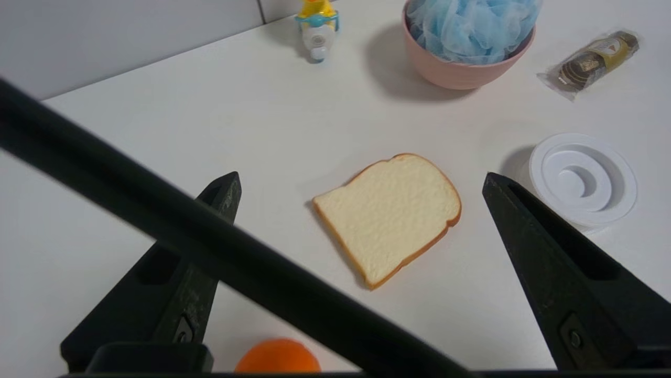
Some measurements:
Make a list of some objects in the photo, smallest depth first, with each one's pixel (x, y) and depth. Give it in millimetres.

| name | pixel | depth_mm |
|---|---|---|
| orange ball | [280, 355] | 251 |
| white bread slice | [397, 208] | 345 |
| white plastic lid container | [581, 178] | 354 |
| pink bowl | [440, 72] | 380 |
| wrapped snack | [590, 63] | 403 |
| yellow toy figure | [318, 23] | 427 |

